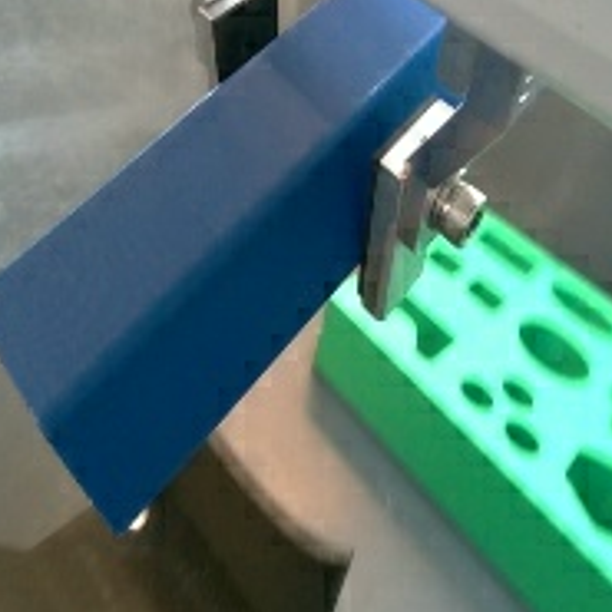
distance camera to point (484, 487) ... 30 centimetres
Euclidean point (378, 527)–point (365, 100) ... 23 centimetres
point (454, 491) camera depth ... 31 centimetres
